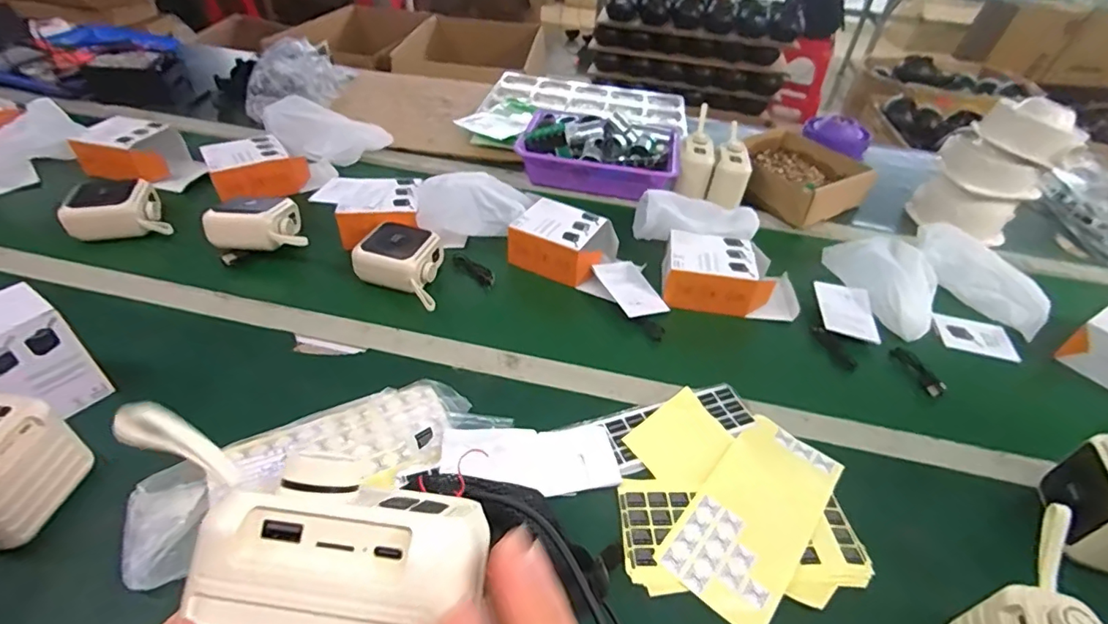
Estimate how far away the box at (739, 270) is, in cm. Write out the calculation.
Opposite edges: (662, 270), (794, 288)
Actual size ≈ 18.0 cm
Size in pixels = √((794 - 662)² + (288 - 270)²) = 133 px
Focal length ≈ 520 px
Depth = focal length × actual size / size in pixels = 520 × 18.0 / 133 = 70.4 cm
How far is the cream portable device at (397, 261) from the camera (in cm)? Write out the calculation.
Opposite edges: (356, 244), (435, 279)
Actual size ≈ 11.6 cm
Size in pixels = √((435 - 356)² + (279 - 244)²) = 86 px
Depth = focal length × actual size / size in pixels = 520 × 11.6 / 86 = 70.1 cm
